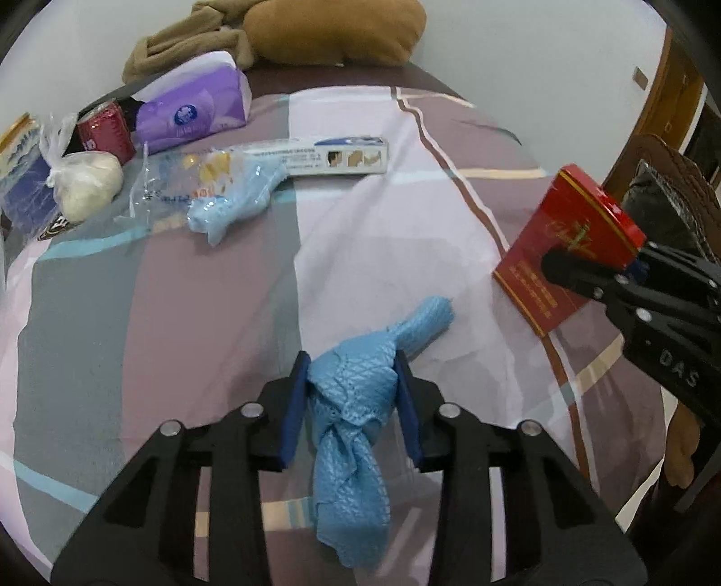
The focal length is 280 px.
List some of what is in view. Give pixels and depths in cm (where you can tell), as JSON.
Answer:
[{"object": "clear wrapper", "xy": [180, 180]}, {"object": "red can", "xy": [106, 131]}, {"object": "knotted bag", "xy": [87, 180]}, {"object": "purple tissue pack", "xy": [194, 113], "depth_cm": 21.7}, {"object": "knotted light-blue cloth", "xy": [356, 396], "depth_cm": 9.6}, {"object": "long white box", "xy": [334, 156], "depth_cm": 18.9}]

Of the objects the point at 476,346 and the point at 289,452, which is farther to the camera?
the point at 476,346

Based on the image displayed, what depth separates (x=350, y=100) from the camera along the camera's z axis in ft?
0.989

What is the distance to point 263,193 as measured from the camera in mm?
170

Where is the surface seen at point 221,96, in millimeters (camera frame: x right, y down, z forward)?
(-135, -204, 215)

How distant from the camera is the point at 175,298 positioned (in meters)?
0.146

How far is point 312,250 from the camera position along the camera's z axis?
0.165 meters

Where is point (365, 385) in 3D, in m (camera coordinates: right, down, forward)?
(0.006, 0.035, 0.099)

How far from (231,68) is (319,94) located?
127 millimetres

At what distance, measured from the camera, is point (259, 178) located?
0.168 metres

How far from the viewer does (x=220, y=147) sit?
9.18 inches

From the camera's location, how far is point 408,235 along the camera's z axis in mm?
179

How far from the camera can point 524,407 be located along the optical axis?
0.122 m

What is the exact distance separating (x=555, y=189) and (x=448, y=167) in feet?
0.482

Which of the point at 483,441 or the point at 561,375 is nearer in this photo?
the point at 483,441

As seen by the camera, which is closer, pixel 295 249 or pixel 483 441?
pixel 483 441

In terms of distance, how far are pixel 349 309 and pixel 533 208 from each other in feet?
0.673

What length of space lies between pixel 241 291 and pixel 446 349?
11.9 cm
